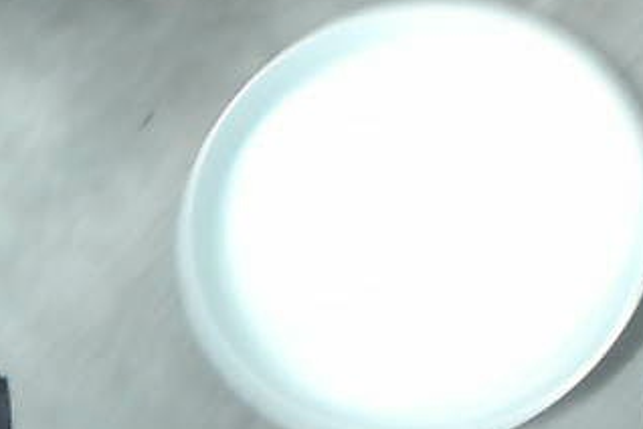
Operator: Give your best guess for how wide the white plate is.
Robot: 18.7 centimetres.
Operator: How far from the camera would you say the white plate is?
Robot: 36.3 centimetres.
